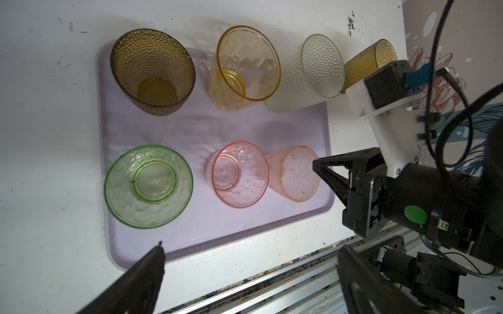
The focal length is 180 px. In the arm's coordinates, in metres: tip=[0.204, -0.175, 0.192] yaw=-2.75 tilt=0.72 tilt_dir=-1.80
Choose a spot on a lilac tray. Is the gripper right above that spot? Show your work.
Lilac tray: pixel (200, 129)
Where the gripper would land: (191, 202)
Error right in the picture ≈ 0.009 m
Error up in the picture ≈ 0.101 m
Picture right, in the arm's axes = (cos(yaw), sin(yaw)) = (cos(-2.75), sin(-2.75)) = (-0.924, -0.382)
Picture up, in the arm's axes = (-sin(yaw), cos(yaw)) = (0.382, -0.924)
Move = error right × picture right + error up × picture up = 0.009 × (-0.924, -0.382) + 0.101 × (0.382, -0.924) = (0.030, -0.097) m
Goal = tip + move = (0.204, -0.175) + (0.030, -0.097) = (0.234, -0.272) m
Distance to move = √(0.030² + (-0.097)²) = 0.102 m
Lined up (within 0.02 m)? 0.102 ≥ 0.02, so no
